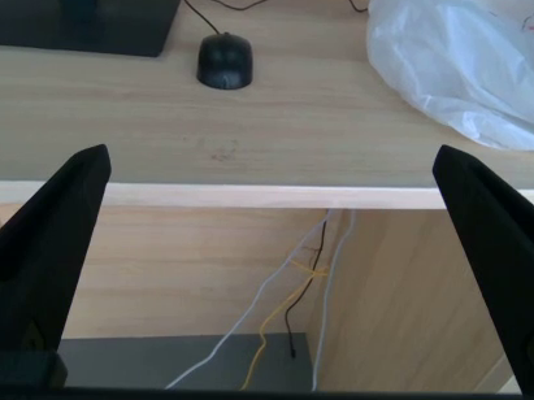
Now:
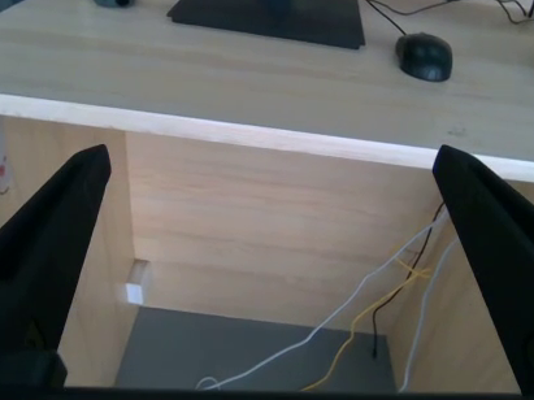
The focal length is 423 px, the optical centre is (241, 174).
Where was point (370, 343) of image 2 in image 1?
[287, 343]
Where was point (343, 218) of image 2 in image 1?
[234, 224]
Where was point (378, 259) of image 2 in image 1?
[279, 260]
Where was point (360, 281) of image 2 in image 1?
[266, 283]
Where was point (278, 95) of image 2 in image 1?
[7, 129]
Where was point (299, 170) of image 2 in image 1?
hidden
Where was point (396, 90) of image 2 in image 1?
[174, 105]
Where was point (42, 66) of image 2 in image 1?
out of view
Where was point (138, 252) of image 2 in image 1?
hidden
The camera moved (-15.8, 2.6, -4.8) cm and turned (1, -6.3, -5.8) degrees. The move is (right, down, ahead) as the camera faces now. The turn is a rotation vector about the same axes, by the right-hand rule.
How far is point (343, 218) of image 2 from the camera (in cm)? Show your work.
Same point in image 1: (234, 224)
Lens distortion: small
Corrected for the turn = (234, 224) rotated by (-1, 6.3, 5.8) degrees = (275, 233)
Disparity in x = 275 - 343 = -68 px
Pixels from centre = 275 - 241 = 34 px
Depth = (focal length · move right - pixels from centre · move ahead) / disparity = (423 · (-15.8) - 34 · (-4.8)) / (-68) = (-6683.4 - (-163.2)) / (-68) = -6520.2 / (-68) = 95.9 cm
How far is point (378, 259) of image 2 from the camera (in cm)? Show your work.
Same point in image 1: (279, 260)
Lens distortion: small
Corrected for the turn = (279, 260) rotated by (-1, 6.3, 5.8) degrees = (317, 275)
Disparity in x = 317 - 378 = -61 px
Pixels from centre = 317 - 241 = 76 px
Depth = (focal length · move right - pixels from centre · move ahead) / disparity = (423 · (-15.8) - 76 · (-4.8)) / (-61) = (-6683.4 - (-364.8)) / (-61) = -6318.6 / (-61) = 103.6 cm
